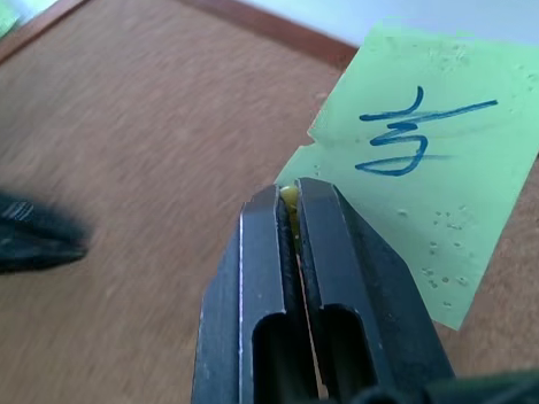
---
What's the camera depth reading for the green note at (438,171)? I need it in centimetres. 11 cm.
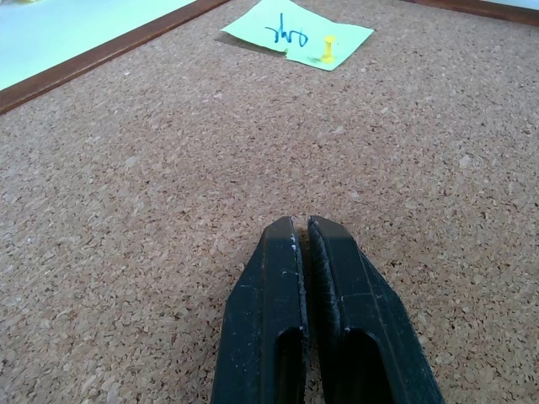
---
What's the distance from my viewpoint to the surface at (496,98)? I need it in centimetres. 15 cm.
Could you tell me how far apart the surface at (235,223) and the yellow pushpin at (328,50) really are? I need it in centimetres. 12 cm.
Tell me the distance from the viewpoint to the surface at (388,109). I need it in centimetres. 15 cm.
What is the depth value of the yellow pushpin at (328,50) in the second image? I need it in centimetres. 18 cm.
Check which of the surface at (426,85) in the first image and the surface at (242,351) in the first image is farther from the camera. The surface at (426,85) in the first image.
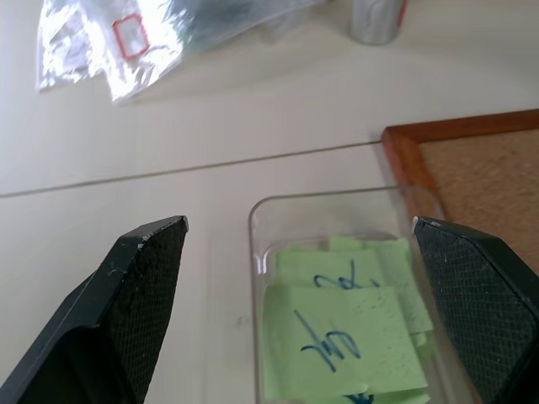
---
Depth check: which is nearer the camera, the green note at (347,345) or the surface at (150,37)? The green note at (347,345).
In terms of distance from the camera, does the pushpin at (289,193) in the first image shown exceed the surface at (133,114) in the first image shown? No.
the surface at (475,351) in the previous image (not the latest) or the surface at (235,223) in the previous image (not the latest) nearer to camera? The surface at (475,351) in the previous image (not the latest).
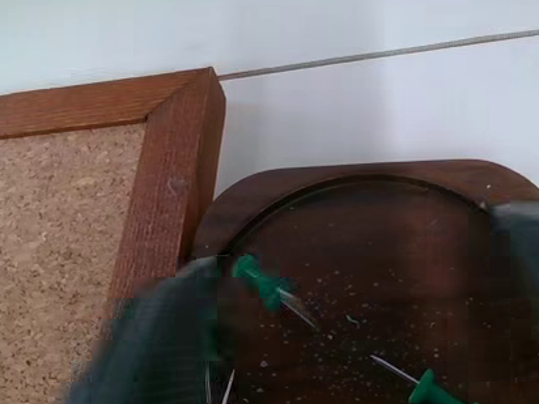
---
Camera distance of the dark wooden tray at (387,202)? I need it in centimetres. 14 cm.
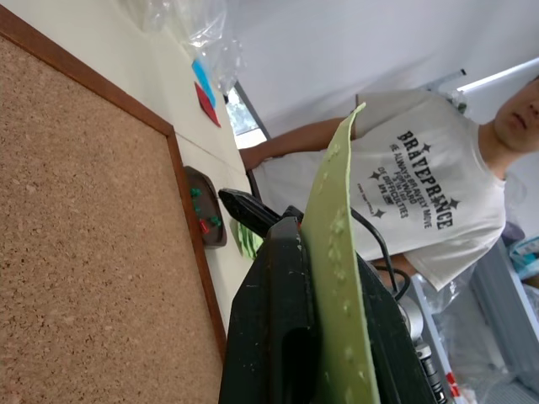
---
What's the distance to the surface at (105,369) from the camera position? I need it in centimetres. 16 cm.
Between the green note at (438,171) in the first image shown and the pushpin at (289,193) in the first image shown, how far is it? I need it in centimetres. 4 cm.
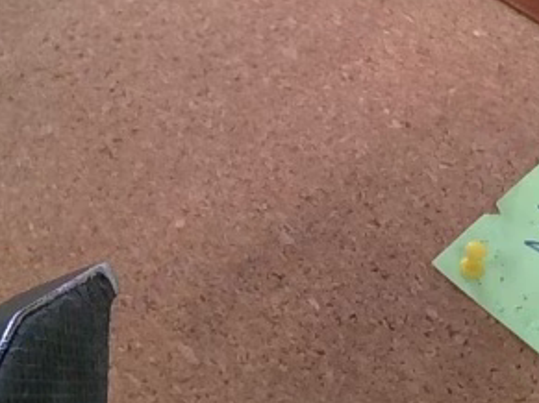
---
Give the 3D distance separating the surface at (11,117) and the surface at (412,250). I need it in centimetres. 16 cm.
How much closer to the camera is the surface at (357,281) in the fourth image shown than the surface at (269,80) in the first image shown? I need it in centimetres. 13 cm.
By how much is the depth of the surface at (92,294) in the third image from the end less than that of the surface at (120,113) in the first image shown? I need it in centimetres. 11 cm.
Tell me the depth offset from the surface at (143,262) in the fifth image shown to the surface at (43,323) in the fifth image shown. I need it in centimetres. -8 cm.
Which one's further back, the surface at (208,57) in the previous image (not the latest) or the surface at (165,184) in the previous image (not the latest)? The surface at (208,57) in the previous image (not the latest).
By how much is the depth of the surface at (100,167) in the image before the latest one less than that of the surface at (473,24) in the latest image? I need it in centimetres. 9 cm.
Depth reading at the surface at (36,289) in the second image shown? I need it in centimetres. 10 cm.
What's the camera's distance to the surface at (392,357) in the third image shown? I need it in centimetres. 17 cm.
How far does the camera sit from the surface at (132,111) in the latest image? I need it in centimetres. 28 cm.
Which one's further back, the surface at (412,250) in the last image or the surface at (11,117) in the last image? The surface at (11,117) in the last image.
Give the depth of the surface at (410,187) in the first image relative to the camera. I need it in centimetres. 11 cm.
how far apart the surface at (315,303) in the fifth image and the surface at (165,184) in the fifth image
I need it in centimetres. 25 cm.
